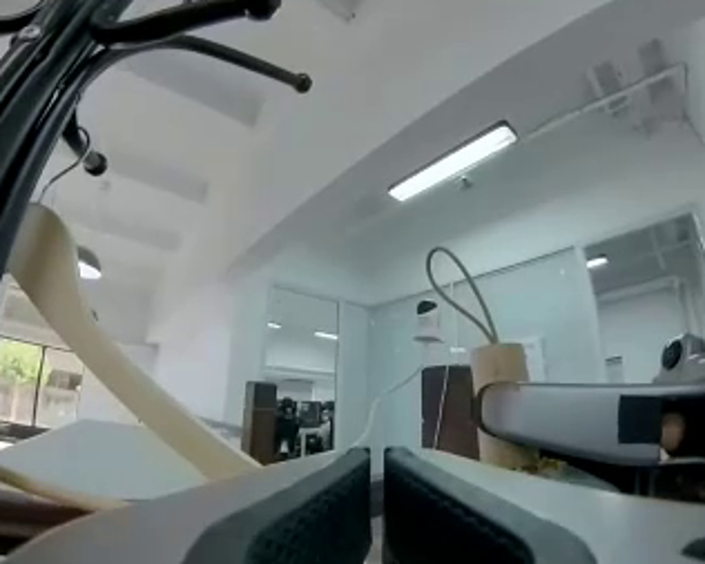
depth check: point (534,232) beyond point (398,105)? Return a boolean. Answer: True
Camera-wise, point (585,130) or point (139,270), which is closer? Tell me briefly. Answer: In the comparison between point (585,130) and point (139,270), the closer to the camera is point (585,130).
Point (324,308) or point (195,117), which one's closer? Tell me briefly. Answer: Of point (195,117) and point (324,308), the camera is closer to point (195,117).
From the viewpoint of this shot, is point (382,299) under 5.5 m away? Return a boolean. Answer: True
Using depth, how far is point (382,299) from point (398,105) in metres? Tell me briefly. Answer: Between point (382,299) and point (398,105), the distance is 2.72 m.
Point (139,270) is how far from point (195,117) in metres? Tell me briefly. Answer: A straight line from point (195,117) to point (139,270) would be 3.35 m long.
